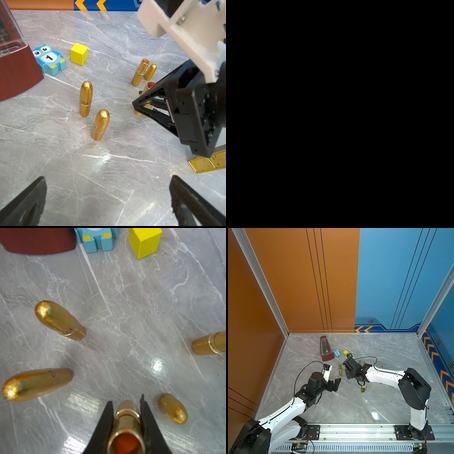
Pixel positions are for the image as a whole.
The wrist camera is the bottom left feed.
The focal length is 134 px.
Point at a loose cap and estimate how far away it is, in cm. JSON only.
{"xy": [172, 408], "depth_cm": 11.4}
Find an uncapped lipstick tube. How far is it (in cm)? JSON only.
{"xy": [126, 424], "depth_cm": 6.5}
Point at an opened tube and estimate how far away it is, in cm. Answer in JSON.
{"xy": [219, 341], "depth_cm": 11.4}
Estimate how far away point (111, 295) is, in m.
0.169
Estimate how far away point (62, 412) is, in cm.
14.2
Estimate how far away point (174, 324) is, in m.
0.163
